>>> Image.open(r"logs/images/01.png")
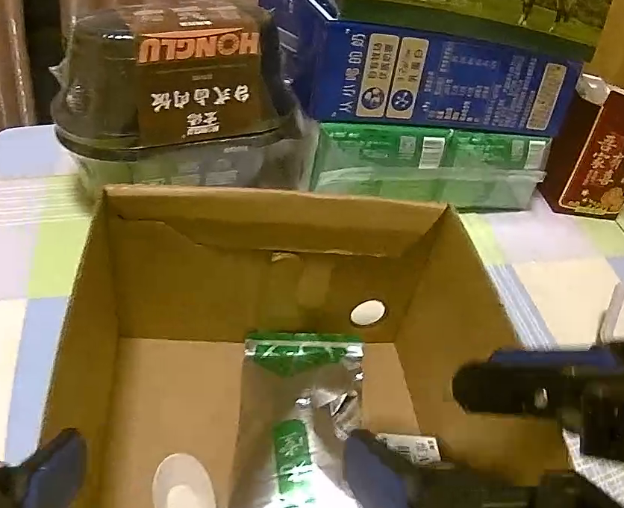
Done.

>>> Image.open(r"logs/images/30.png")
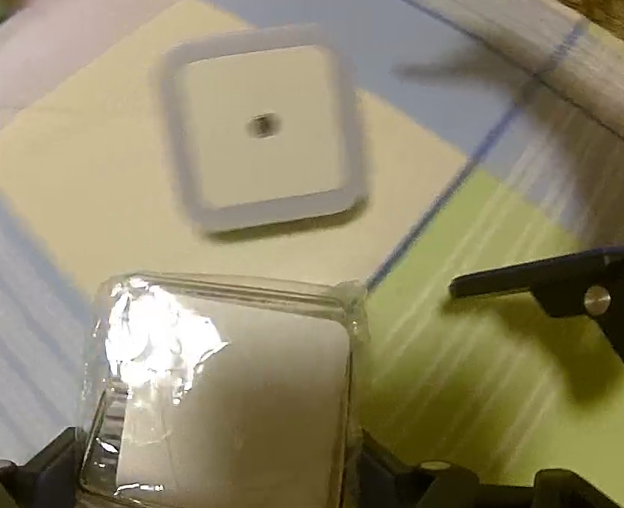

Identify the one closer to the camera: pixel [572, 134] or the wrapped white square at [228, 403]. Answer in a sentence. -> The wrapped white square at [228, 403] is nearer.
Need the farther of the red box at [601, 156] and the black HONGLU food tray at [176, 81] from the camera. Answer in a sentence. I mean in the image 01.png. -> The red box is deeper.
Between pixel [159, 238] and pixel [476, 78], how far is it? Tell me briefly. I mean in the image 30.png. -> roughly 16.7cm
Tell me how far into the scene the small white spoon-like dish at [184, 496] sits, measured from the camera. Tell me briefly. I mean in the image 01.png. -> 28.2cm.
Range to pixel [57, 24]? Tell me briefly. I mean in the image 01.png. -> About 129.1cm from the camera.
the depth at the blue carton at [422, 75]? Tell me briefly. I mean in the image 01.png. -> 46.4cm.
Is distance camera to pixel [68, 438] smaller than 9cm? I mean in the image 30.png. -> Nope.
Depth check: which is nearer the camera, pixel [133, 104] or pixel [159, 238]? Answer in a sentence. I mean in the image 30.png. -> Pixel [159, 238] is closer to the camera.
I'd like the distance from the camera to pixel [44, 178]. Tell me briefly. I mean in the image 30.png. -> Depth: 21.2cm.
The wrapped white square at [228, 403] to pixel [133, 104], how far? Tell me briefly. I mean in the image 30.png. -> About 15.7cm.
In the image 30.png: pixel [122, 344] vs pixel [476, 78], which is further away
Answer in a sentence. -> Pixel [476, 78] lies farther out.
